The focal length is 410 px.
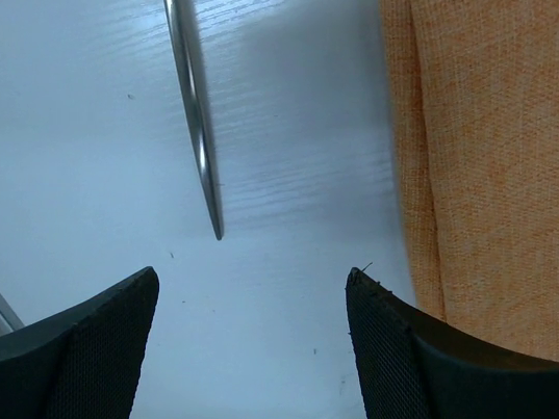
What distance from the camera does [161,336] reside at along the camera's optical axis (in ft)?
0.884

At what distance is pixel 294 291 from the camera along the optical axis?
23.8 cm

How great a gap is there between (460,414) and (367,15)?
0.484ft

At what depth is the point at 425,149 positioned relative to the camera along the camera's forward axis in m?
0.170

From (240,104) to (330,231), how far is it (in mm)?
79

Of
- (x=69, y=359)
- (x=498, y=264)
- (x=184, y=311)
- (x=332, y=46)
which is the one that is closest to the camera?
(x=69, y=359)

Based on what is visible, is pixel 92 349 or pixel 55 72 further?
pixel 55 72

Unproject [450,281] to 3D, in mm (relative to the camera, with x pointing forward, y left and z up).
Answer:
(189, -79, -33)

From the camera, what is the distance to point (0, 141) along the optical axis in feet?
0.674

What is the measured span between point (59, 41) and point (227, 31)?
0.075 m

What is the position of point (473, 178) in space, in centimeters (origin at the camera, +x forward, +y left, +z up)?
(17.0, -7.9, 1.3)

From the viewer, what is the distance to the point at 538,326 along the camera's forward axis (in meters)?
0.218

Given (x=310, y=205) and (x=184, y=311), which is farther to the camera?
(x=184, y=311)

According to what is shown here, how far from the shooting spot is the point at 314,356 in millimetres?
265

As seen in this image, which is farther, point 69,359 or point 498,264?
point 498,264

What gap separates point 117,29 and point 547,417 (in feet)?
0.623

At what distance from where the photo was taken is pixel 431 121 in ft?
0.518

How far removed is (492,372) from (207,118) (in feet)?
0.532

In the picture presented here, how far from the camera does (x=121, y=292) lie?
0.373ft

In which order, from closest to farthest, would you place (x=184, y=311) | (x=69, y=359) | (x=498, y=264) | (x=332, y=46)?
(x=69, y=359) < (x=332, y=46) < (x=498, y=264) < (x=184, y=311)

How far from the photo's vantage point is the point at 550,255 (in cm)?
19.7

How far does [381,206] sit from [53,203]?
17.6cm

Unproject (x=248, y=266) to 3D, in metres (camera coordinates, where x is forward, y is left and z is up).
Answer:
(0.231, 0.018, -0.033)
